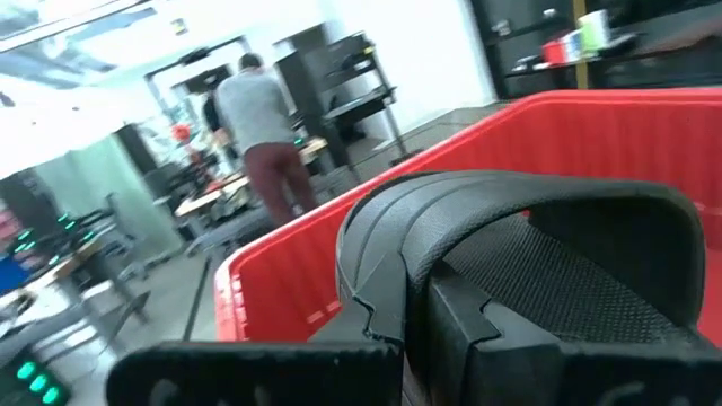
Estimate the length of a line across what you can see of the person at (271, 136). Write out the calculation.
True size ~ 41.4 cm
Edge pixels: (239, 148), (292, 129)
Size in pixels = sqrt((292 - 239)**2 + (148 - 129)**2) = 56 px
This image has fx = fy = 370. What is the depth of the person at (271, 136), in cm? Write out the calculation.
Depth = focal length * true size / size in pixels = 370 * 41.4 / 56 = 273.5 cm
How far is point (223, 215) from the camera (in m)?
3.367
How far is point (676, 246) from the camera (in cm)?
12.3
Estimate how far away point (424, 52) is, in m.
4.816
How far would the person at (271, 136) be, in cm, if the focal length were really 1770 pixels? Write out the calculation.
Depth = focal length * true size / size in pixels = 1770 * 41.4 / 56 = 1308.5 cm
